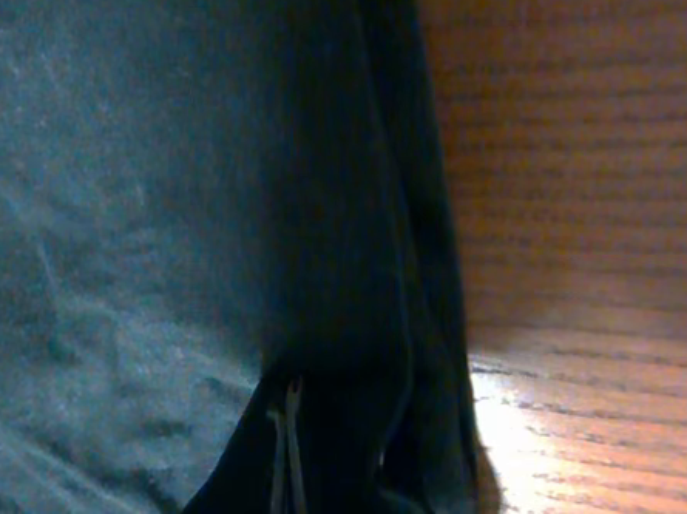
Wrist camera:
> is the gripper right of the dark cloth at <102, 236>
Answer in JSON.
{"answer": true}
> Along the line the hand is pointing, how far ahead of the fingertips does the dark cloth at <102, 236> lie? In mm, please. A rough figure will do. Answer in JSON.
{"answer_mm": 18}
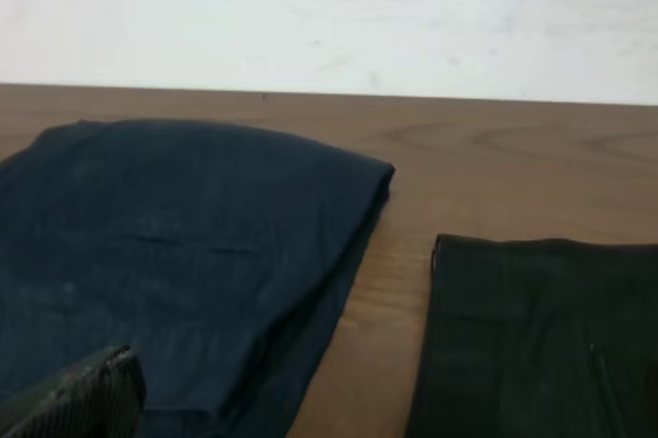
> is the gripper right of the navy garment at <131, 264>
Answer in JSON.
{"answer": true}
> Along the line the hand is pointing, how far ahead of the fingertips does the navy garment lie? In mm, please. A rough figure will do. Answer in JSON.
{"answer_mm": 177}
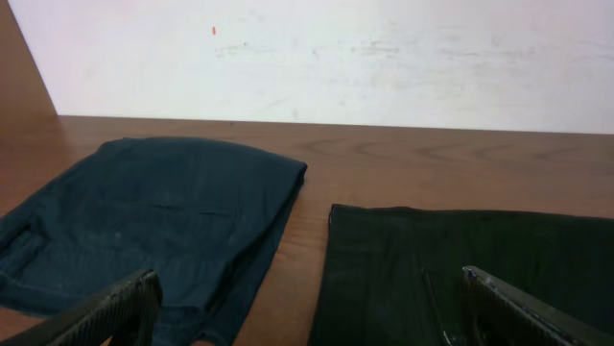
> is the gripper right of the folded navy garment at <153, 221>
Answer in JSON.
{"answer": true}
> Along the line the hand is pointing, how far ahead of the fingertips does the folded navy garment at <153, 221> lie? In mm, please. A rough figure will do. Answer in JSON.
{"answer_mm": 177}
